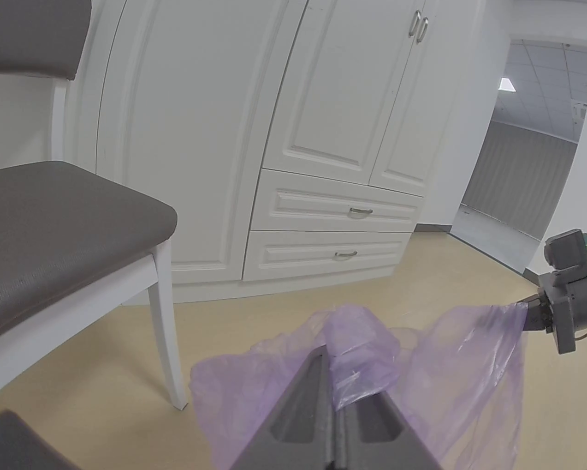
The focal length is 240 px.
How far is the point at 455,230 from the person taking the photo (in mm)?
2591

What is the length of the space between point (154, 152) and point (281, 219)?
15.35 inches

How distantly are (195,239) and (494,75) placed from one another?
293.9cm

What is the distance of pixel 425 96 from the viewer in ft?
2.385

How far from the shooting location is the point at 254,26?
44.3 centimetres

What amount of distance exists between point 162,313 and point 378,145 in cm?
76.5

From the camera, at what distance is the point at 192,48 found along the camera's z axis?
0.424m

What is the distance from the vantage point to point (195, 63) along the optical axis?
1.452 ft

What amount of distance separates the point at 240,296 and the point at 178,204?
14.98 inches

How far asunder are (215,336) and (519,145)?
686.5 centimetres

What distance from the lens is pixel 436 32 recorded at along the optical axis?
601 mm

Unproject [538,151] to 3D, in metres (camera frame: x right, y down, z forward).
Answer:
(5.534, -1.941, 3.531)

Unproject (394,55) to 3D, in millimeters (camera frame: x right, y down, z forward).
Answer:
(302, -578, 602)

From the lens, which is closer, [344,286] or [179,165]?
[179,165]

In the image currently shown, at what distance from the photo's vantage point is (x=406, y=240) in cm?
107.8

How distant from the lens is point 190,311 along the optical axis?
706 millimetres

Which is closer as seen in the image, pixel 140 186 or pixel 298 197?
pixel 140 186

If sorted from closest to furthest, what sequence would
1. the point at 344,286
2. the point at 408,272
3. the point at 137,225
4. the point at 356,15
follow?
the point at 137,225
the point at 356,15
the point at 344,286
the point at 408,272

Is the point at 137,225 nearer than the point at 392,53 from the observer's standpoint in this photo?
Yes

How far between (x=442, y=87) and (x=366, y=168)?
0.494m

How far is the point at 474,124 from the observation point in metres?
1.778

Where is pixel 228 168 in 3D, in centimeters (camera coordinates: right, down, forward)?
(-16.5, -16.6, 59.2)

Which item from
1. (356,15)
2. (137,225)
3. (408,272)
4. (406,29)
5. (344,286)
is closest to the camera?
(137,225)
